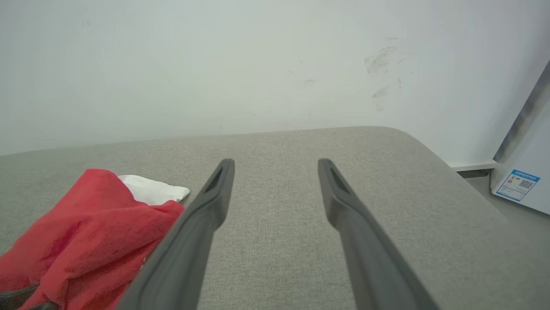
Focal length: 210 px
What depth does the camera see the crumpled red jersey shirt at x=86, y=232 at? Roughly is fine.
163mm

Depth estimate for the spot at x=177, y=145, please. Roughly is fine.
444mm

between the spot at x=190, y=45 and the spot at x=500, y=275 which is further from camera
the spot at x=190, y=45

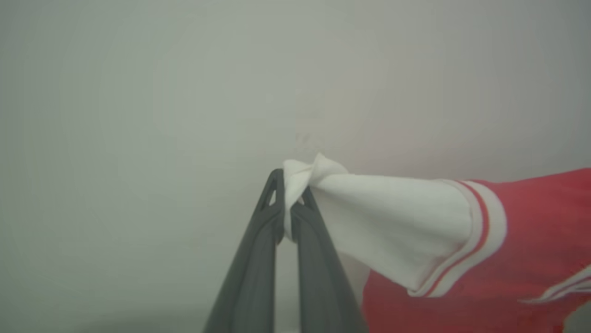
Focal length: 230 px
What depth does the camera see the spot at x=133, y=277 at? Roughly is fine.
358mm

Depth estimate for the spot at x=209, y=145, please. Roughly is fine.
297mm

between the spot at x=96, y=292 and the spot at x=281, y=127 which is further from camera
the spot at x=96, y=292

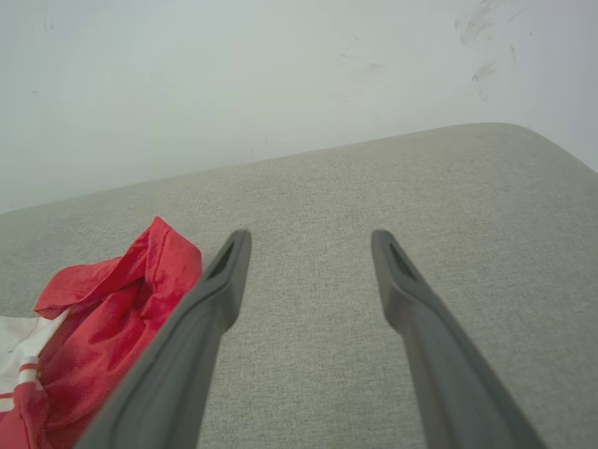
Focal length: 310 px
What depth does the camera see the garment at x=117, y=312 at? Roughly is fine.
240mm

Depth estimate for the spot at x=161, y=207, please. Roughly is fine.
423mm

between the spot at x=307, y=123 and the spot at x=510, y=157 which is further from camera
the spot at x=307, y=123

